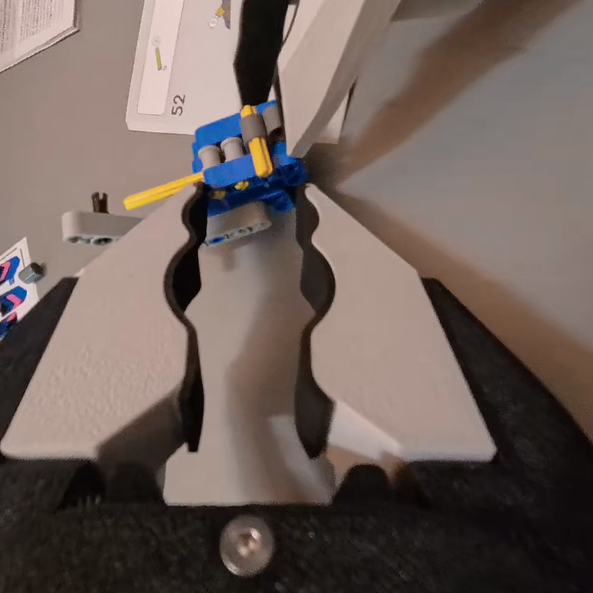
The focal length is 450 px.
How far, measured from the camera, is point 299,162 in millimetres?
132

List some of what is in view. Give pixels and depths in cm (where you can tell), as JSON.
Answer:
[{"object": "small blue Technic assembly", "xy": [246, 173], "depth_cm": 12.8}, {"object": "grey beam", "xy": [87, 231], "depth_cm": 13.0}, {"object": "grey bush", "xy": [255, 124], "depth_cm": 12.7}, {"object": "long yellow axle", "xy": [159, 192]}, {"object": "open instruction booklet", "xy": [162, 26], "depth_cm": 18.4}]

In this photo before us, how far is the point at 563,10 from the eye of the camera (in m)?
0.138

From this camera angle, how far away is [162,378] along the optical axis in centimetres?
7.4

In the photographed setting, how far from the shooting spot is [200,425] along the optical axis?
154 millimetres

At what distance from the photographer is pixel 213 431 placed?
0.156 metres

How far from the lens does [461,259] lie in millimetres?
137

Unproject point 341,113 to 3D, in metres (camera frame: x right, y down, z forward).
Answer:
(0.016, -0.067, 0.158)

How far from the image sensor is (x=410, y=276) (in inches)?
3.88

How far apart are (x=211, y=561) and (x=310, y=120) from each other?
10.0cm

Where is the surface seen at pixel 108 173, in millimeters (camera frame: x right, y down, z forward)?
(-89, -58, 197)

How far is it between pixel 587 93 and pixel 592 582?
12.7 centimetres

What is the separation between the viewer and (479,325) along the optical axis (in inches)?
3.54

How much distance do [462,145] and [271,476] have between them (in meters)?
0.119
